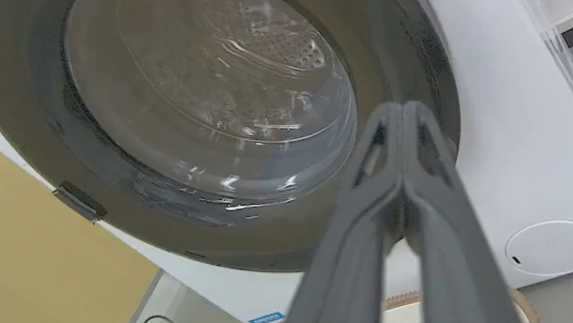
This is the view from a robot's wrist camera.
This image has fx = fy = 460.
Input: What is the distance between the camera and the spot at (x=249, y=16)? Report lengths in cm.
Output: 45.3 centimeters
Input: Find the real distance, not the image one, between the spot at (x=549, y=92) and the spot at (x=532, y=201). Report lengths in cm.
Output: 15.1 centimeters
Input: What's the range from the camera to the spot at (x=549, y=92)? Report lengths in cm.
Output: 38.1 centimeters
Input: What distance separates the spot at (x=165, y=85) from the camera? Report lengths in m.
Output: 0.552 meters
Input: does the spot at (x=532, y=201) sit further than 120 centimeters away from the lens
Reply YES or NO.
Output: NO
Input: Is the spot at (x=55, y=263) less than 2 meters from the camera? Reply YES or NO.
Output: YES
